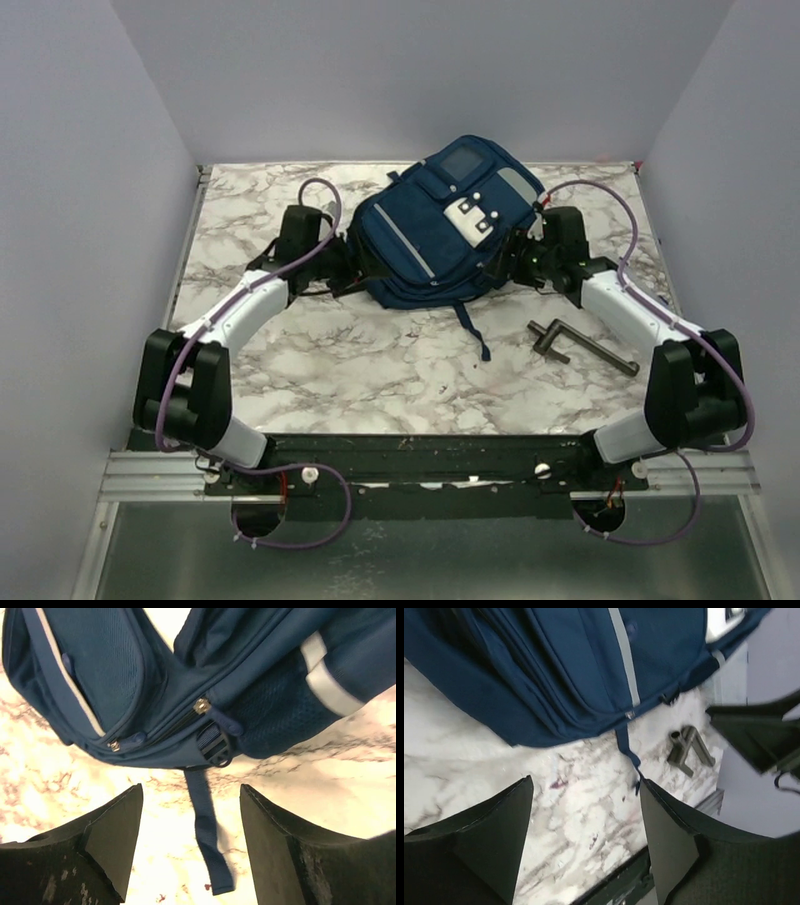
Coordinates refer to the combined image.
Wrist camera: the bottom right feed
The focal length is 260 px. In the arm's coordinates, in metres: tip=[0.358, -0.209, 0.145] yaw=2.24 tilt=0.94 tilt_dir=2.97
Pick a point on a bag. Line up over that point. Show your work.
Bag: at (550, 657)
Going straight down, the gripper lands at: (490, 743)
Error right in the image ≈ 0.023 m
Error up in the image ≈ 0.072 m
Image right, in the arm's axes = (cos(yaw), sin(yaw)) = (cos(2.24), sin(2.24)) = (-0.620, 0.784)
Image up, in the arm's axes = (-sin(yaw), cos(yaw)) = (-0.784, -0.620)
Move = error right × image right + error up × image up = 0.023 × (-0.620, 0.784) + 0.072 × (-0.784, -0.620) = (-0.071, -0.027) m
Goal = tip + move = (0.358, -0.209) + (-0.071, -0.027) = (0.287, -0.236) m
Length of the move = √((-0.071)² + (-0.027)²) = 0.076 m
Lined up before moving (within 0.02 m)? 0.076 ≥ 0.02, so no
